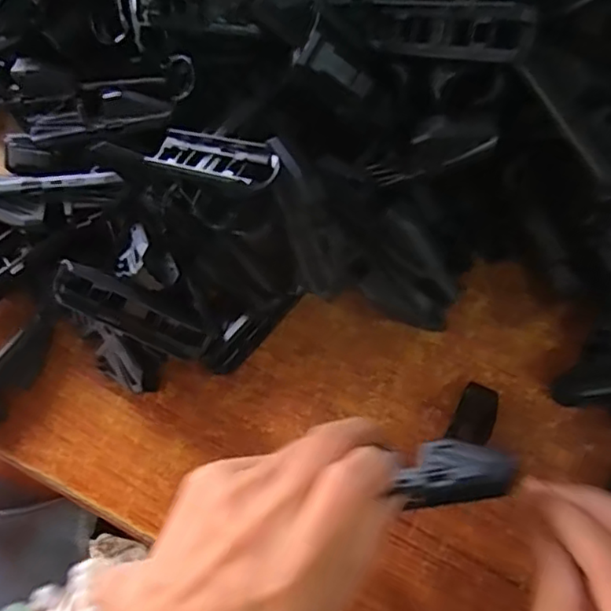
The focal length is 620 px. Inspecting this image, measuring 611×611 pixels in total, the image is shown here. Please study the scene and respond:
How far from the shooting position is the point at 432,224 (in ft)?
0.98

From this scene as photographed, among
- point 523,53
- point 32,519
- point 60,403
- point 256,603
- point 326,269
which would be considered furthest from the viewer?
point 32,519

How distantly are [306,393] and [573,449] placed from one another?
0.436ft

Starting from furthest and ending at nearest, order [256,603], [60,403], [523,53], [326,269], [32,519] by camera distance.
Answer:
[32,519]
[60,403]
[326,269]
[523,53]
[256,603]

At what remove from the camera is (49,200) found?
0.959ft

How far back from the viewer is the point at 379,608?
276mm

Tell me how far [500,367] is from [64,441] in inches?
8.71

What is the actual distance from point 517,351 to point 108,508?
0.22m

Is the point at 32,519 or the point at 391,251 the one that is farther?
the point at 32,519

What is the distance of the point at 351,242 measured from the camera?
286mm

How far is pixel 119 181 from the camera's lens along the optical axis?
290 mm

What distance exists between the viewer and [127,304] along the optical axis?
0.934 feet

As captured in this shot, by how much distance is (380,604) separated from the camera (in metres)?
0.28

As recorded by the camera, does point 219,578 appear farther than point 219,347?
No

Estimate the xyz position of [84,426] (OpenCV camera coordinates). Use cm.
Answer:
(-11.0, 6.0, 30.7)

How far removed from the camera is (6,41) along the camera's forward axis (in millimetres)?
342

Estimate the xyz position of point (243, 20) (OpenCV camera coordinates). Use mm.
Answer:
(-30, -136, 299)

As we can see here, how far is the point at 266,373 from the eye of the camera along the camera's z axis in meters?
0.32

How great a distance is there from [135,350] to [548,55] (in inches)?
8.68

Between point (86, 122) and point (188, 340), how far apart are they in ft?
0.41

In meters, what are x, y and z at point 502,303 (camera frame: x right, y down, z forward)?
(0.105, -0.001, 0.333)

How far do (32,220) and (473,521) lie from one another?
0.25 meters

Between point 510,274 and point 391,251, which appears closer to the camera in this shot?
point 391,251
